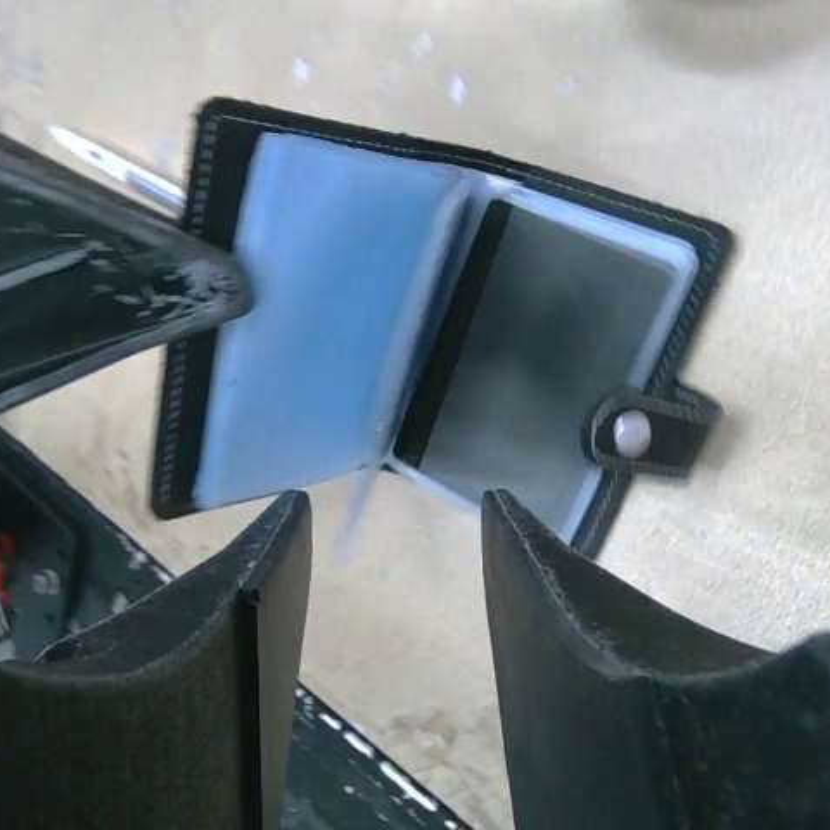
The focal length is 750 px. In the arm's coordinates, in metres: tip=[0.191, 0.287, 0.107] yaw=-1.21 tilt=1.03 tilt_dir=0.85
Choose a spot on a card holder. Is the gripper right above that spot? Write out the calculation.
Card holder: at (483, 289)
Where the gripper would land: (582, 470)
Gap right in the image ≈ -0.029 m
Gap up in the image ≈ 0.054 m
Image right, in the arm's axes = (cos(yaw), sin(yaw)) = (cos(-1.21), sin(-1.21)) = (0.353, -0.936)
Image up, in the arm's axes = (-sin(yaw), cos(yaw)) = (0.936, 0.353)
Move = gap right × image right + gap up × image up = -0.029 × (0.353, -0.936) + 0.054 × (0.936, 0.353) = (0.040, 0.046) m
Goal = tip + move = (0.191, 0.287) + (0.040, 0.046) = (0.231, 0.333) m
Length of the move = √(0.040² + 0.046²) = 0.061 m
Lined up (within 0.02 m)? 0.061 ≥ 0.02, so no
